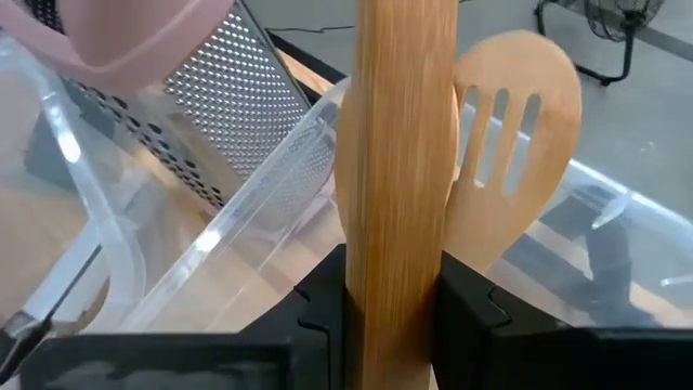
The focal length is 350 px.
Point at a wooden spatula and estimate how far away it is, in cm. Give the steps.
Position in the image: (515, 63)
Edges: (508, 245), (522, 31)
Apparent span = sqrt((522 - 508)^2 + (245 - 31)^2) = 214 px
Real span ≈ 9.1 cm
Depth = focal length * real span / apparent span = 350 * 9.1 / 214 = 14.9 cm
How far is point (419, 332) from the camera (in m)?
0.08
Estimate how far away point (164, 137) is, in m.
0.17
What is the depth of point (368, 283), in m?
0.07
